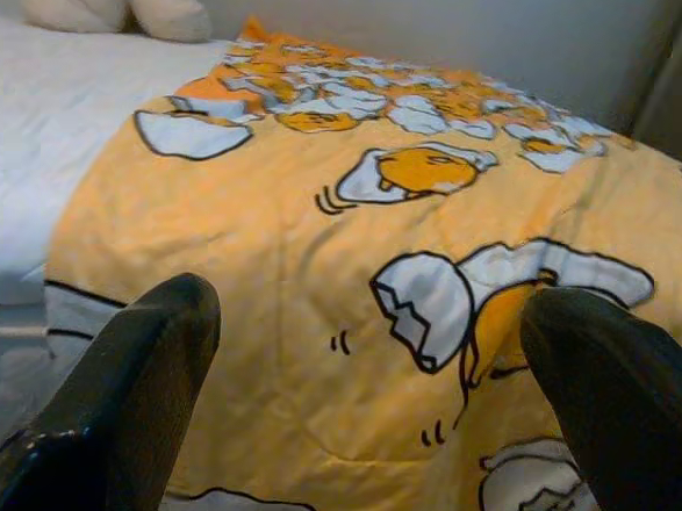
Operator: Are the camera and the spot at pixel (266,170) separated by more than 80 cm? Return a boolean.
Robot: false
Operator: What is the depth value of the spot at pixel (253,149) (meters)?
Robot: 0.555 m
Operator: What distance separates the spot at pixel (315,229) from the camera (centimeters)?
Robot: 43.0 cm
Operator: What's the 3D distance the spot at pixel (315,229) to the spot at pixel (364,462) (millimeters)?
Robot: 225 mm
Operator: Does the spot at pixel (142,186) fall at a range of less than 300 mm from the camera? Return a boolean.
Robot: false
